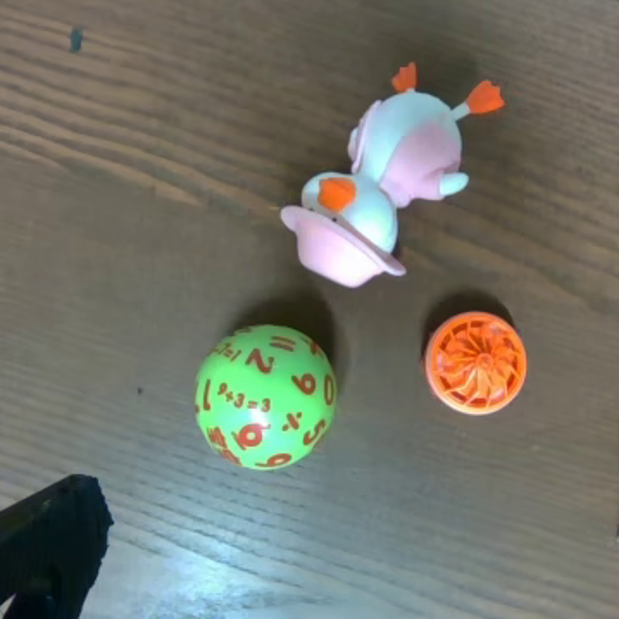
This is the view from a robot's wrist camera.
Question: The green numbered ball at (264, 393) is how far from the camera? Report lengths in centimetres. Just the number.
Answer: 23.1

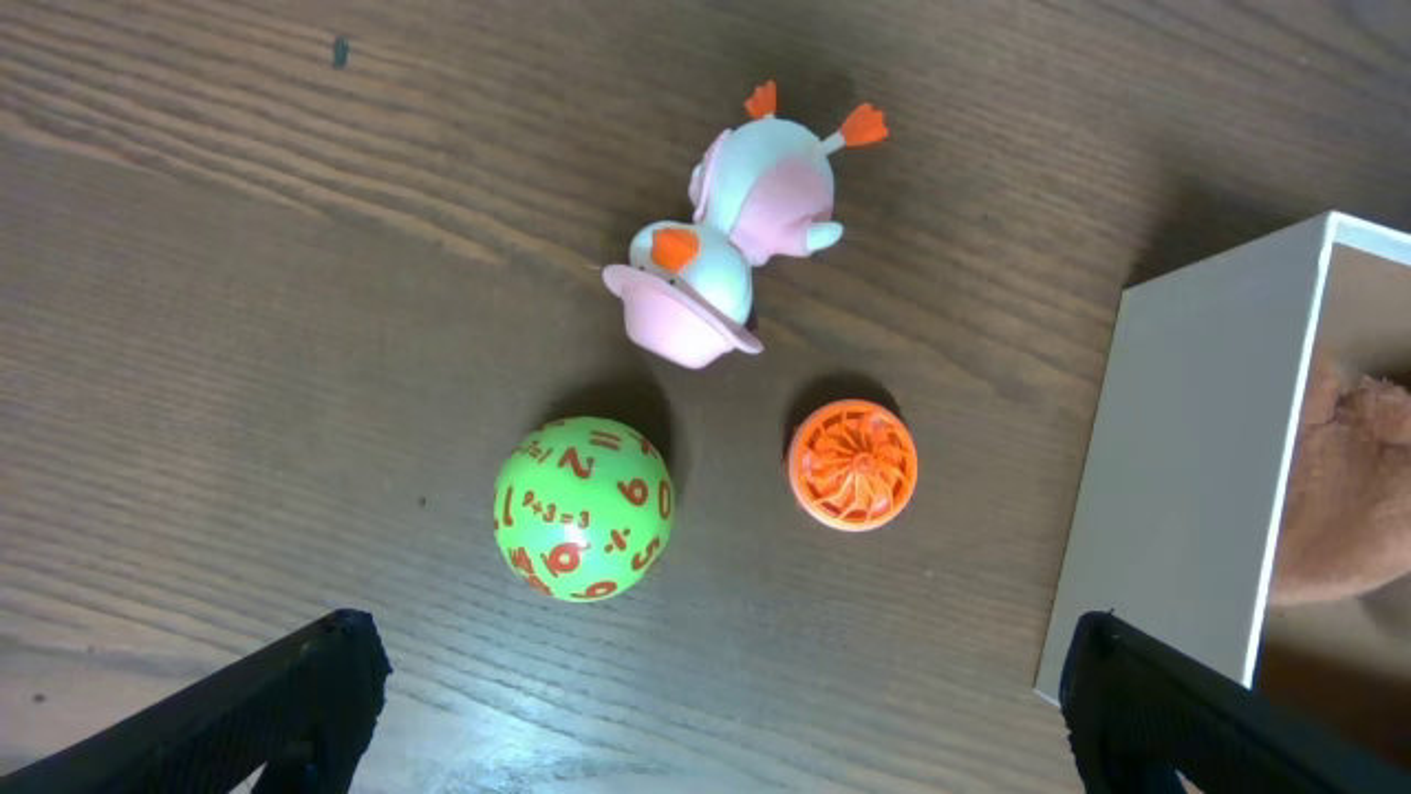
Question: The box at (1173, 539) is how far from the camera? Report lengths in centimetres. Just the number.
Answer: 24.9

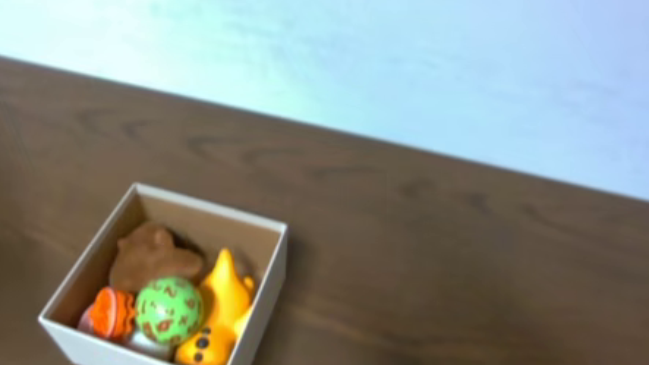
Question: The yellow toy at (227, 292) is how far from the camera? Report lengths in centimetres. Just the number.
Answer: 49.8

